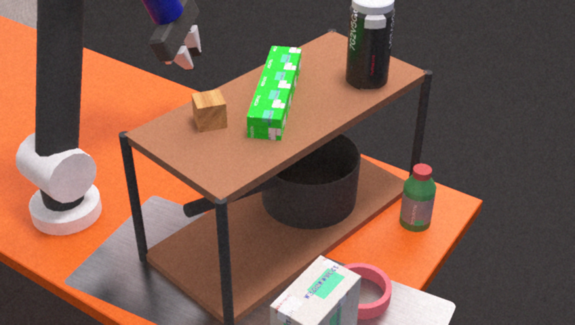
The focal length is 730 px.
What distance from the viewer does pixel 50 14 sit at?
3.435 feet

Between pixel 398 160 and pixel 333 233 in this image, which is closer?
pixel 333 233

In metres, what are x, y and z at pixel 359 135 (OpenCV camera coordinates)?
(0.251, -0.093, 2.523)

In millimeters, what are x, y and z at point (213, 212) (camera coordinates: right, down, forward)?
(-126, 85, 1242)

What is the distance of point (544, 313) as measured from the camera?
1.89 metres

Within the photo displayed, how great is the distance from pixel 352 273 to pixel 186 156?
27.2cm

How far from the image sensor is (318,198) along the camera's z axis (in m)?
1.17

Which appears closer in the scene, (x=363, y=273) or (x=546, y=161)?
(x=363, y=273)

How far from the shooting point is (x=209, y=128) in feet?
3.37

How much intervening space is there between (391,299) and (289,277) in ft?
0.52

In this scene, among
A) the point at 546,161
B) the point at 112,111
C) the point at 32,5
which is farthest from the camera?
the point at 32,5

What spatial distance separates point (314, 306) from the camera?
2.892ft

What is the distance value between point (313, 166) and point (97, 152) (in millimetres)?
420

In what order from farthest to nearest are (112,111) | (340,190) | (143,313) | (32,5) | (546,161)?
(32,5) → (546,161) → (112,111) → (340,190) → (143,313)

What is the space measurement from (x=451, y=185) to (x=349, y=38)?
132.3 centimetres

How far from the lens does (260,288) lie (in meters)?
1.10

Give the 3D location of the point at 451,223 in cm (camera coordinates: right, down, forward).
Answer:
(28.2, 10.4, 124.5)

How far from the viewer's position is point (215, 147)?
3.278 feet

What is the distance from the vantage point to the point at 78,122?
115.7 cm

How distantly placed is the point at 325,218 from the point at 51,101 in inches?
18.56

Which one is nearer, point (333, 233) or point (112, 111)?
point (333, 233)

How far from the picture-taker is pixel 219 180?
0.94m

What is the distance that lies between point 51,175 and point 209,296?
313 mm
